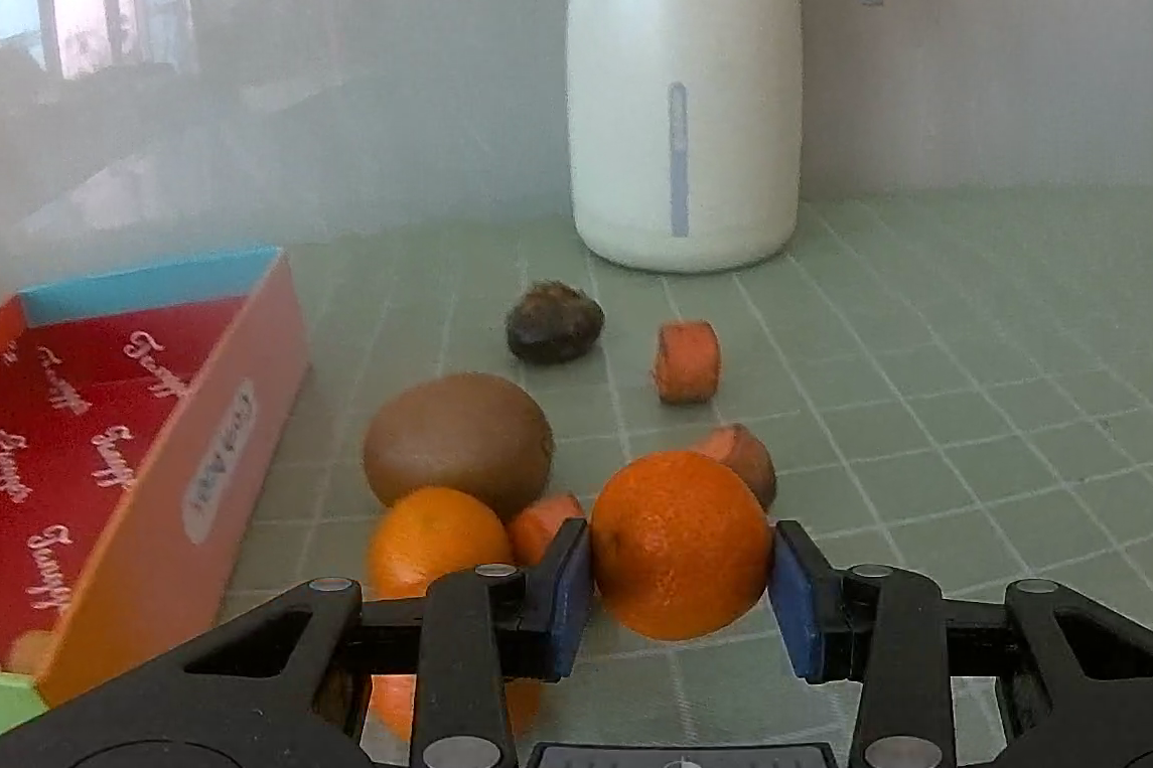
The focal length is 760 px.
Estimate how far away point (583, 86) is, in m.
0.371
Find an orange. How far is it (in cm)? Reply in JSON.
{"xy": [681, 541], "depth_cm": 12.5}
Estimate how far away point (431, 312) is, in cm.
37.0
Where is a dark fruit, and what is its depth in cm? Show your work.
Pixel: (558, 322)
Edges: (530, 361), (577, 290)
Apparent span = √((577 − 530)² + (361 − 290)²) = 85 px
Physical span ≈ 3.7 cm
Distance from the camera = focal length × physical span ÷ apparent span = 760 × 3.7 ÷ 85 = 33.1 cm
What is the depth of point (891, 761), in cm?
6.1
